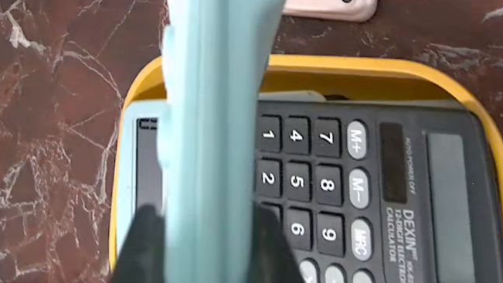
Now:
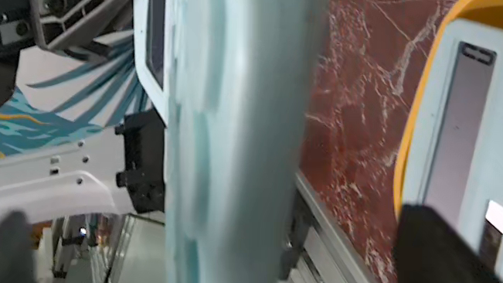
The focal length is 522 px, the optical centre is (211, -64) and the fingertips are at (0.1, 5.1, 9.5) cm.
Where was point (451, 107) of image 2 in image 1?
[140, 172]
